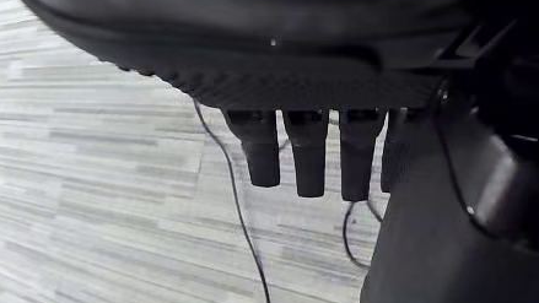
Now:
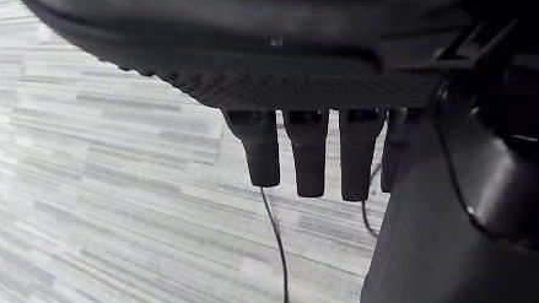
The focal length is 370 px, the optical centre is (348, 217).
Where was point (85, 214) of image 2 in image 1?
[59, 253]
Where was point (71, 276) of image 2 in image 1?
out of view
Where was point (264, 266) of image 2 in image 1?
[248, 300]
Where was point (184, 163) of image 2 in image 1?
[162, 198]
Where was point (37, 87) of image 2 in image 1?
[8, 125]
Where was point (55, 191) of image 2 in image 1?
[28, 231]
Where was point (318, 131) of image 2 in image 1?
on the gripper
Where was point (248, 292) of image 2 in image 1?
out of view
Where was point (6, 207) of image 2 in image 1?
out of view
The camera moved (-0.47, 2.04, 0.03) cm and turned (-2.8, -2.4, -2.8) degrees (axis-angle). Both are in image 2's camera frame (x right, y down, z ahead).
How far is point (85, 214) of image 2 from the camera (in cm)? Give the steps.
Match in image 1: (59, 253)
Lens distortion: small
Corrected for the turn = (59, 253) rotated by (2.8, 2.4, 2.8) degrees = (83, 221)
Parallax in y = 221 - 214 = 7 px, too small to triangulate
Estimated depth ≈ 103.5 cm
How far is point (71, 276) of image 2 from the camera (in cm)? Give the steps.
Match in image 1: out of view, so can't triangulate
Estimated depth ≈ 103.8 cm
